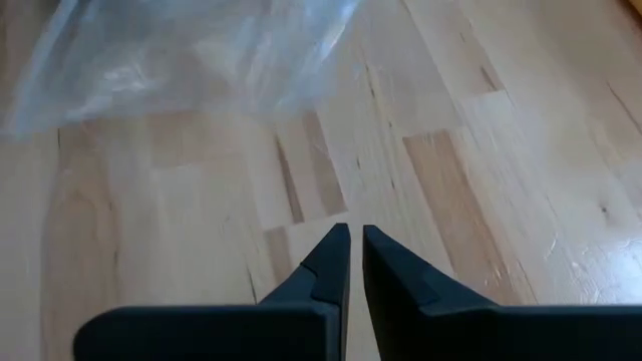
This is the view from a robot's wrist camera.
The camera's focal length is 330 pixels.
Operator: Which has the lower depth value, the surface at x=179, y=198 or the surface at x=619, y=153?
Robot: surface at x=179, y=198
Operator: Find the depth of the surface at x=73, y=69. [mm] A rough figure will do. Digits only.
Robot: 165
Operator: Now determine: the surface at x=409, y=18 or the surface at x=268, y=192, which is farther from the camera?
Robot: surface at x=409, y=18
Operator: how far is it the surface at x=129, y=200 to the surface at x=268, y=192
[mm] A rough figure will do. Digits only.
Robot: 62
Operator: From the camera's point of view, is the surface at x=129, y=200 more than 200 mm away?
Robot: no
